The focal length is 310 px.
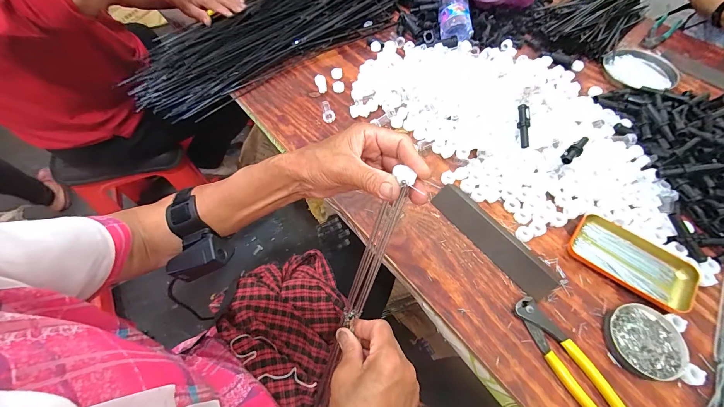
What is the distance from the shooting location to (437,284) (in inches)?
16.18

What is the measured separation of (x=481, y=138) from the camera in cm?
52.3

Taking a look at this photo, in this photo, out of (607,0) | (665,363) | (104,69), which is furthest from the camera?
(607,0)

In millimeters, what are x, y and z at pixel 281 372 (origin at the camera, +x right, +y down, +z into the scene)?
(-119, 250, 452)

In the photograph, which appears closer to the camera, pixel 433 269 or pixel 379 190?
pixel 379 190

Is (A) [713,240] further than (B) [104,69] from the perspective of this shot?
No

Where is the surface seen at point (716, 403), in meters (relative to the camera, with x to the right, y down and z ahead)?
(0.389, 0.220, 0.336)

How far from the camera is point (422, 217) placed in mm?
466

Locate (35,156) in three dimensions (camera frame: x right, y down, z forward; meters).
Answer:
(-1.866, -0.266, 1.745)

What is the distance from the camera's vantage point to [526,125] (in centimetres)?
51.3

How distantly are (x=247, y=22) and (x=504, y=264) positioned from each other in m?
0.679

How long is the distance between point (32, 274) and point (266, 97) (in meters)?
0.471

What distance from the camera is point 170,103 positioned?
59.7 cm

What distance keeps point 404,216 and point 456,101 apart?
24.0 centimetres

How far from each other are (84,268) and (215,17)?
611 mm

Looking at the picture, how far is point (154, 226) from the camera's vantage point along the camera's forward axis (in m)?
0.335

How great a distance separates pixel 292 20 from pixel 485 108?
1.498ft

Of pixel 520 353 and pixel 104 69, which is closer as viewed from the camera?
pixel 520 353

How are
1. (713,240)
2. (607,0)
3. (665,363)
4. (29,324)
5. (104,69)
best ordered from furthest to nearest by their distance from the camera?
(607,0), (104,69), (713,240), (665,363), (29,324)

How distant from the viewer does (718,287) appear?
1.337 ft

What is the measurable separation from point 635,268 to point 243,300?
0.590 metres

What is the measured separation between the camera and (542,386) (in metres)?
0.350

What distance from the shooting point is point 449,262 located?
427 mm
